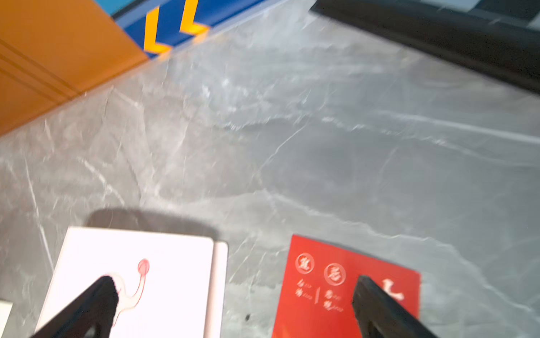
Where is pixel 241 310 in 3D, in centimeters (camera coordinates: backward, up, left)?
(-22.3, -11.7, 2.8)

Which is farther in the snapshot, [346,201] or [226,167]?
[226,167]

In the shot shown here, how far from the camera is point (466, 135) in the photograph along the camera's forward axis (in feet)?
0.70

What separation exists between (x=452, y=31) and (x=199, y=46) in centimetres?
30.9

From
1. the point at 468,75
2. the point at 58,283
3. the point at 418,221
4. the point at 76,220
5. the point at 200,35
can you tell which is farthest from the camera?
the point at 200,35

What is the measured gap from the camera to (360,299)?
0.331ft

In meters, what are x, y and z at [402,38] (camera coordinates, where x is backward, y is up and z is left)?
(-0.247, 0.118, -0.124)

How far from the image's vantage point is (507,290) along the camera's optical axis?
0.18 m

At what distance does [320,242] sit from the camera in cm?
21.9

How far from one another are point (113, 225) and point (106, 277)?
0.853ft

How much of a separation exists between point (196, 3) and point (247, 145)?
0.838ft

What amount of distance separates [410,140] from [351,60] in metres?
0.10

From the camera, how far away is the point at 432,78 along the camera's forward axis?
0.24m

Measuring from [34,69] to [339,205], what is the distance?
59.7 cm

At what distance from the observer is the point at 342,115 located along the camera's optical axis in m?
0.25

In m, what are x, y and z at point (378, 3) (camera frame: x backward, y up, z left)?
(-0.237, 0.146, -0.100)

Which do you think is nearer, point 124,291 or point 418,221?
point 418,221

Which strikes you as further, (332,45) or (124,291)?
(332,45)

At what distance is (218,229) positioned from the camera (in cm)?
25.3

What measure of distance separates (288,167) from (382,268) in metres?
0.11

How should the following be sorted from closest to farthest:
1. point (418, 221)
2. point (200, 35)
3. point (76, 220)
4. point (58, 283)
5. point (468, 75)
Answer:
point (418, 221) < point (468, 75) < point (58, 283) < point (76, 220) < point (200, 35)

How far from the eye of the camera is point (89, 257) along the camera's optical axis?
0.26 m

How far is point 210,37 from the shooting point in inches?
14.25
